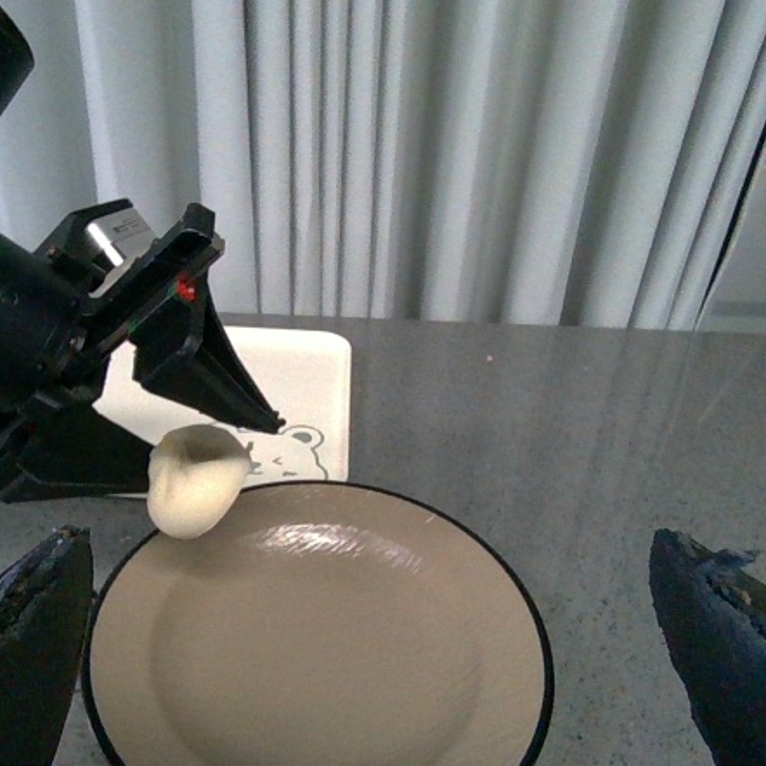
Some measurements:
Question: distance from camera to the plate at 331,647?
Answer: approximately 36.3 centimetres

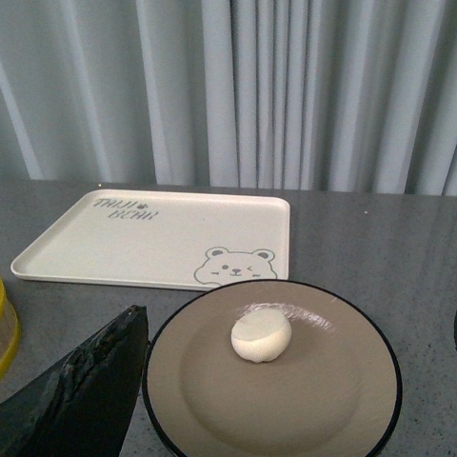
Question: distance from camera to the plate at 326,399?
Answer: approximately 33.7 centimetres

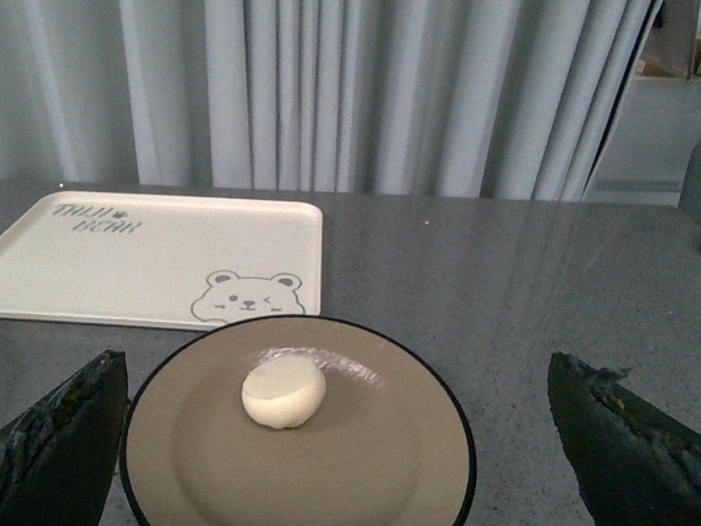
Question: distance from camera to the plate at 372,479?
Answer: approximately 33.8 centimetres

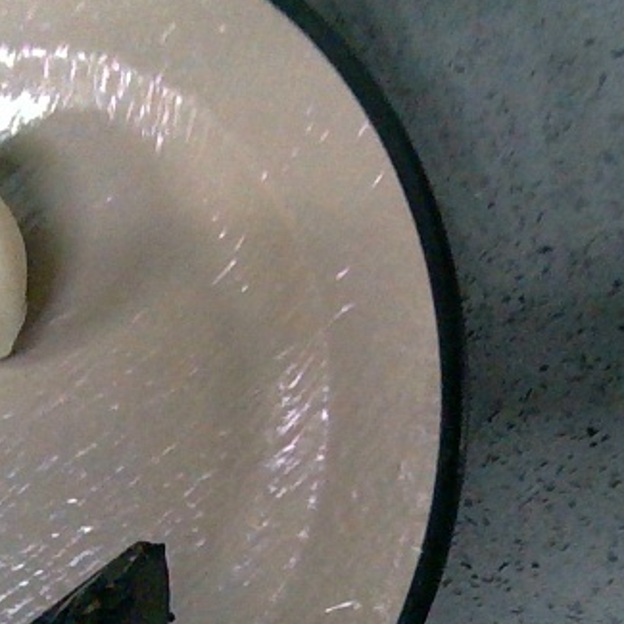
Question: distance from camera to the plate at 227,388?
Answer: approximately 17.6 centimetres

